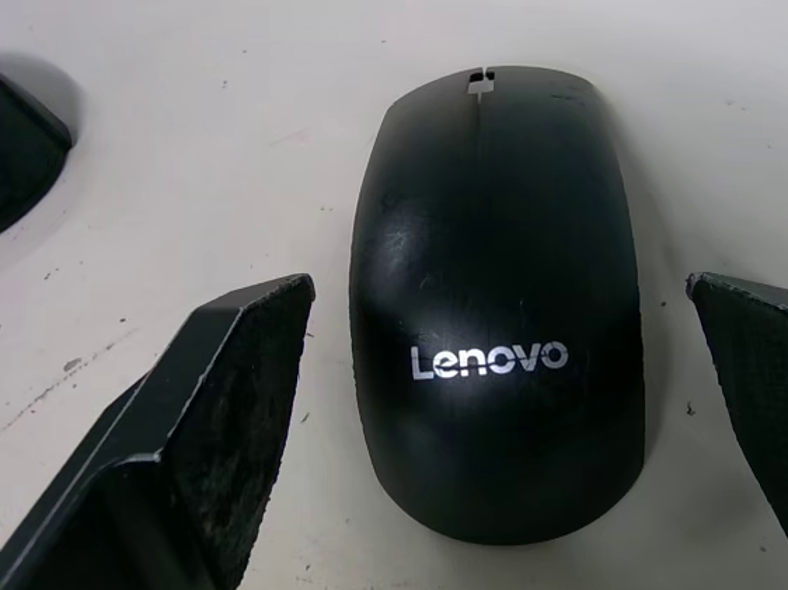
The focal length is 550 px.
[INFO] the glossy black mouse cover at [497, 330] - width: 0.051 m
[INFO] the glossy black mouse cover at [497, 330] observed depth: 0.089 m
